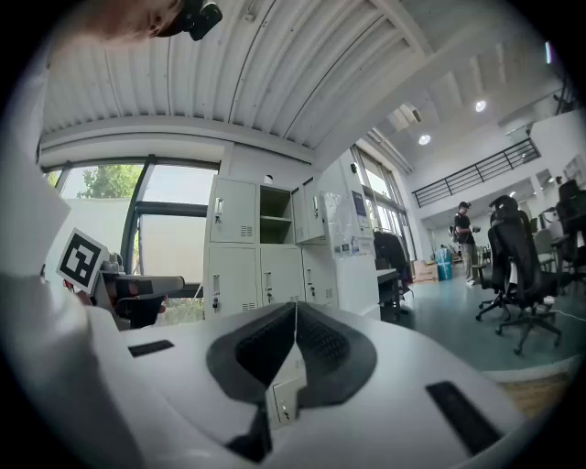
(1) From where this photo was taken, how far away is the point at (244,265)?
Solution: Approximately 75.4 cm.
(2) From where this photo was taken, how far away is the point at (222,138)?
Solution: Approximately 131.7 cm.
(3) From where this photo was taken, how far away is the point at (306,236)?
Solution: Approximately 89.2 cm.
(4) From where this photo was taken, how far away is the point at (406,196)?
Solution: Approximately 426.9 cm.
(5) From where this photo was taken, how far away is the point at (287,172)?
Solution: Approximately 168.8 cm.
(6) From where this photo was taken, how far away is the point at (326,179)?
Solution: Approximately 202.8 cm.
